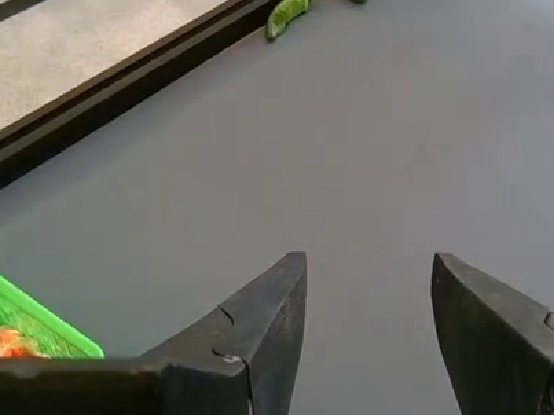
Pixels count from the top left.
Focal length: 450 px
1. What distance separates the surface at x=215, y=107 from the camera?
0.305m
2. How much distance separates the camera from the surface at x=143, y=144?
0.291m
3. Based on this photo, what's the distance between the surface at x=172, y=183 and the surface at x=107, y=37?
1.192m
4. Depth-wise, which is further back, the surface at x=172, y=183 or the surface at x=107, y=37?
The surface at x=107, y=37
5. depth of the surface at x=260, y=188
0.278m
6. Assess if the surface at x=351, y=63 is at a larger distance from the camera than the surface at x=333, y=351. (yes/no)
Yes
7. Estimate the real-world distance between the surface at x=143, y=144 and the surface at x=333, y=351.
0.171m
